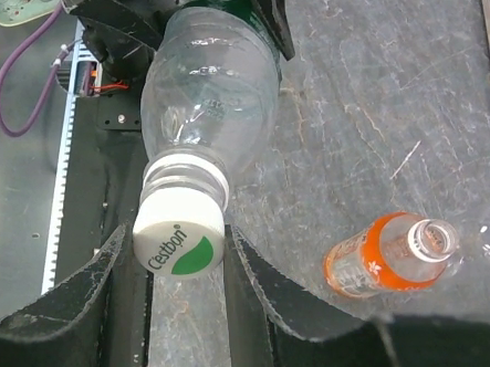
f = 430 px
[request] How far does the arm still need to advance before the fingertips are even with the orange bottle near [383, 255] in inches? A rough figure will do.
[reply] 4 in.
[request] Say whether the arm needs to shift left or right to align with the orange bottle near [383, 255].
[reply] Right.
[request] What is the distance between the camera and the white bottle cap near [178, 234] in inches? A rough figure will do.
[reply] 5 in.
